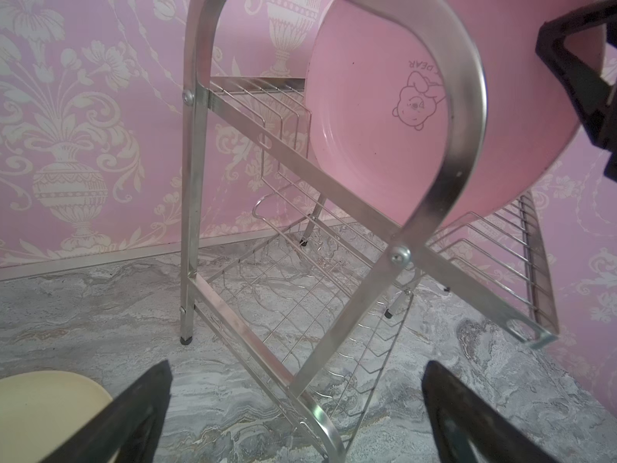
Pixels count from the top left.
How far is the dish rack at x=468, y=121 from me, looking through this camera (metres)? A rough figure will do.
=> 0.09 m
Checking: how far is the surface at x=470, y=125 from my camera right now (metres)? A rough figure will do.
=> 0.09 m
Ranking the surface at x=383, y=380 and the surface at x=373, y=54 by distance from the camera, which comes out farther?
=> the surface at x=383, y=380
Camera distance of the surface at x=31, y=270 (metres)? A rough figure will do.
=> 0.37 m
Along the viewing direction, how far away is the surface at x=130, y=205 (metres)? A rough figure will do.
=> 0.41 m
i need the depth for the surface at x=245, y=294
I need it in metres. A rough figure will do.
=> 0.46 m
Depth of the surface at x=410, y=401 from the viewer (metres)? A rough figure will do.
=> 0.43 m
